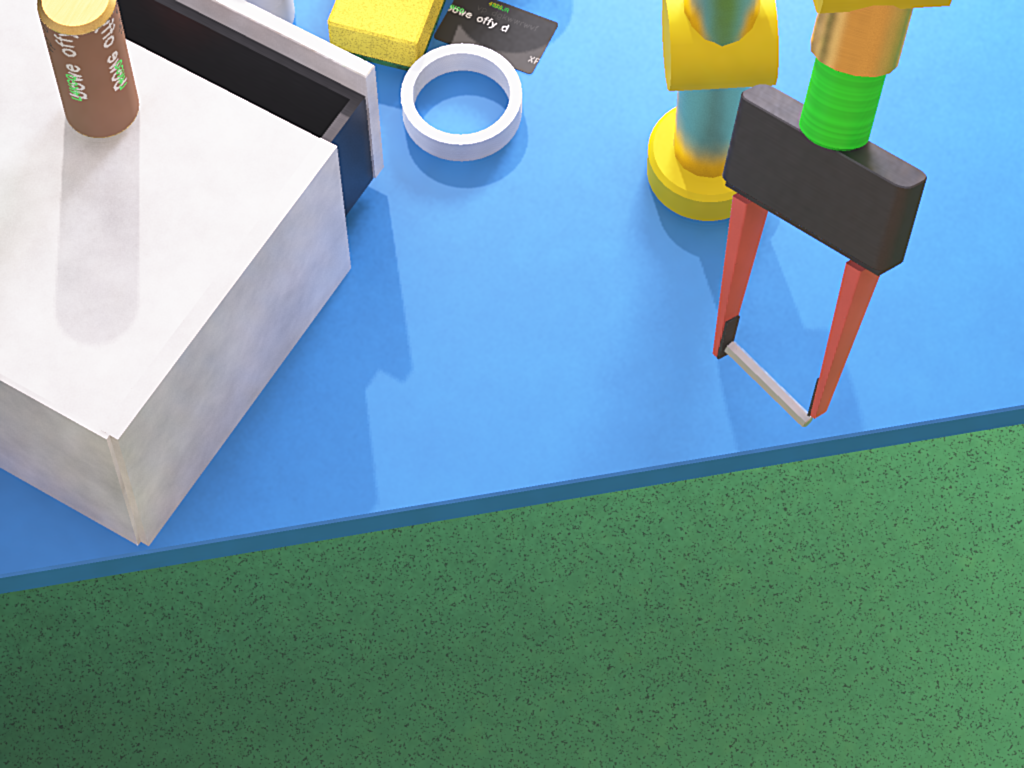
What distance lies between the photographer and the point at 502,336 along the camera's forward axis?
2.11 metres

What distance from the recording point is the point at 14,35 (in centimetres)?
204.2

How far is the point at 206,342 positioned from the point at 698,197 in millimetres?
411

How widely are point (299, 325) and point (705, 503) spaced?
1077mm

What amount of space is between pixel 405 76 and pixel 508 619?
38.35 inches

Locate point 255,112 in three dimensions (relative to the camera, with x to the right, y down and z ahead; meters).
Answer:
(-0.182, -0.193, 2.009)

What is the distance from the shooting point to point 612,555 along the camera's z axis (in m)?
3.07

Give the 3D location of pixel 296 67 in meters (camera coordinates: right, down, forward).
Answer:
(-0.158, -0.232, 2.078)

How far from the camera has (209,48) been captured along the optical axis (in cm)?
212.1

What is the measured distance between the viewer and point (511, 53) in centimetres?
223.4

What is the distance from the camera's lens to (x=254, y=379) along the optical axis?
206.9 cm

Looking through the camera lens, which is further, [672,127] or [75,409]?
[672,127]

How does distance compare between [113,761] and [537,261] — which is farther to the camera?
[113,761]

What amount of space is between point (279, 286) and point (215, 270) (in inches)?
3.35

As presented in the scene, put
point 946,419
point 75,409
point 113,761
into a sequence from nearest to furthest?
point 75,409, point 946,419, point 113,761

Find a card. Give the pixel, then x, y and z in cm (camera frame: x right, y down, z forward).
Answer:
(498, 30), at (-1.1, -28.0, 224.4)

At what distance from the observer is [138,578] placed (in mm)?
3060

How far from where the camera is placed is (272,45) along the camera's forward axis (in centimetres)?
208.1
